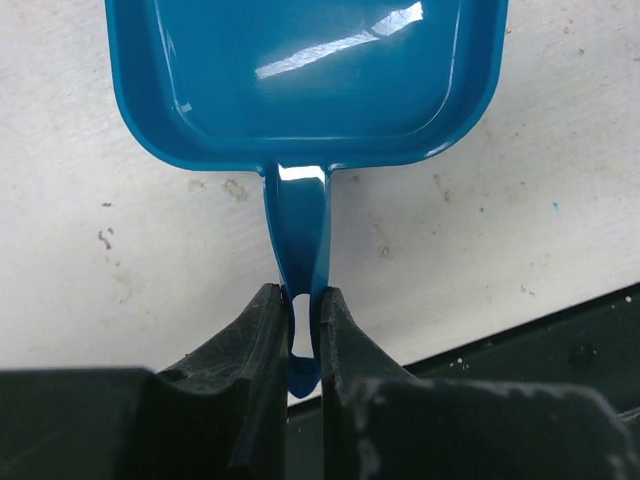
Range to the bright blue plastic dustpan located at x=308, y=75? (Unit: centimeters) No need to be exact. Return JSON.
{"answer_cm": 15}
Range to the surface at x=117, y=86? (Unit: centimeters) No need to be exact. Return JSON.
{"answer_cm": 13}
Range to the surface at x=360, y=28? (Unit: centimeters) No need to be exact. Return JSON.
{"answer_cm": 14}
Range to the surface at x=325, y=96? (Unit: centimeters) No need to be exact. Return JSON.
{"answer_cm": 15}
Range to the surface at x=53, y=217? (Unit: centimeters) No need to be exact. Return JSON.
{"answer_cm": 19}
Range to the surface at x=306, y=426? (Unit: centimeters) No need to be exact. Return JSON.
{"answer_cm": 22}
